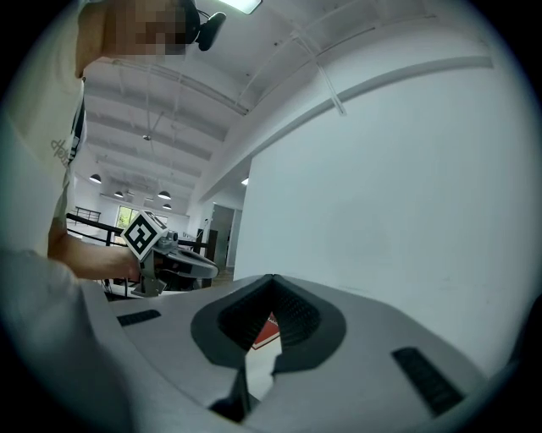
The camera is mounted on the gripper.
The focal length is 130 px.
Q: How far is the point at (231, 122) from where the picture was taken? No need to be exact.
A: 242 centimetres.
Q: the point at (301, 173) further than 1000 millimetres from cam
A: Nope.
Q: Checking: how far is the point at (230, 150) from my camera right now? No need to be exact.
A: 195 centimetres.
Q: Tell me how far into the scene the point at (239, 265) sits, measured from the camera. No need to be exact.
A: 107 centimetres.
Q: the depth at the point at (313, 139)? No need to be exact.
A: 73 centimetres.
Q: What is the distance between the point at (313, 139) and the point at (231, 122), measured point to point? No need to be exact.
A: 258 centimetres.
